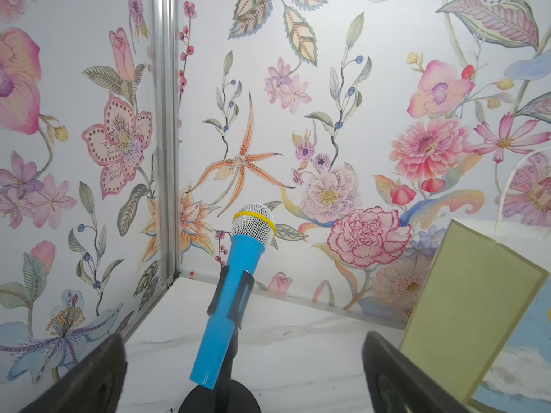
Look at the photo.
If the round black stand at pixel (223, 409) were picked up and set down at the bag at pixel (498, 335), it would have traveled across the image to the right.
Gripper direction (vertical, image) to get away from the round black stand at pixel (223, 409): up.
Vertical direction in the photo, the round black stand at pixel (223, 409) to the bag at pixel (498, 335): up.
